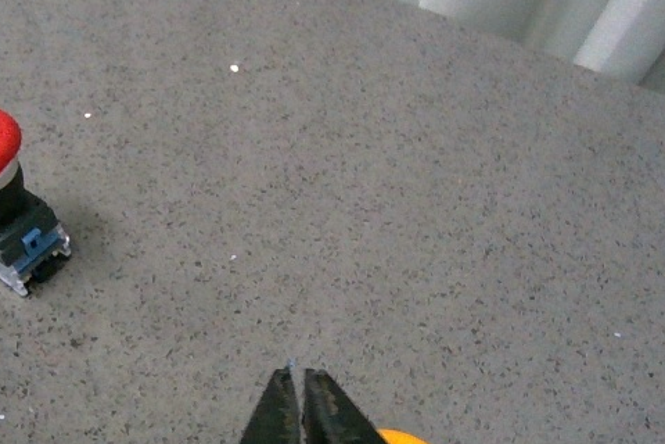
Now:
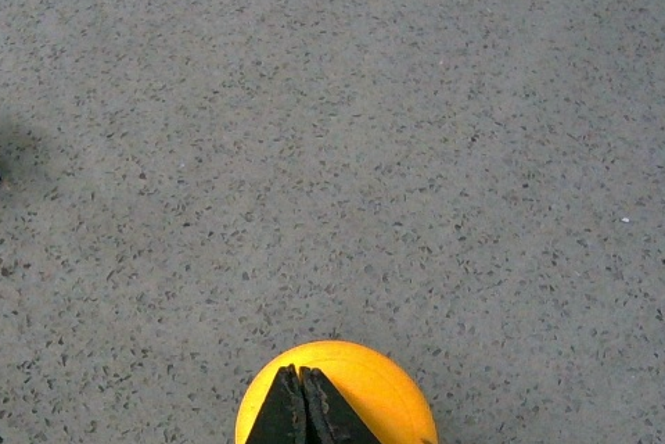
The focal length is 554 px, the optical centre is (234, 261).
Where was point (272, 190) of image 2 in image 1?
[313, 286]
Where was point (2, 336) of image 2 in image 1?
[71, 403]
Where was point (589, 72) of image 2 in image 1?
[586, 200]
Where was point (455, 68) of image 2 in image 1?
[472, 187]
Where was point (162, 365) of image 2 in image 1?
[216, 440]
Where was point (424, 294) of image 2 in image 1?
[445, 391]
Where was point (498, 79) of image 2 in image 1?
[508, 200]
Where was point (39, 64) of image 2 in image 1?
[106, 152]
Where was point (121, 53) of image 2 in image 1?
[180, 148]
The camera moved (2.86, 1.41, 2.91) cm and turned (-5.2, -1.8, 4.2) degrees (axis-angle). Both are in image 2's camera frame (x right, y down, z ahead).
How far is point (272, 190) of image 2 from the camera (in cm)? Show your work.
In image 1: (313, 286)
Lens distortion: small
Corrected for the turn = (313, 286) rotated by (5.2, 1.8, -4.2) degrees = (331, 229)
Disparity in x = 331 - 272 = 59 px
Pixels from centre = 331 - 234 = 97 px
Depth = (focal length * move right - pixels from centre * move ahead) / disparity = (554 * 2.86 - 97 * 2.91) / 59 = (1584.44 - 282.27) / 59 = 1302.17 / 59 = 22.1 cm
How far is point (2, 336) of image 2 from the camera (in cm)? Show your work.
In image 1: (71, 403)
Lens distortion: small
Corrected for the turn = (71, 403) rotated by (5.2, 1.8, -4.2) degrees = (101, 360)
Disparity in x = 101 - 2 = 99 px
Pixels from centre = 101 - 234 = -133 px
Depth = (focal length * move right - pixels from centre * move ahead) / disparity = (554 * 2.86 - (-133) * 2.91) / 99 = (1584.44 - (-387.03)) / 99 = 1971.47 / 99 = 19.9 cm
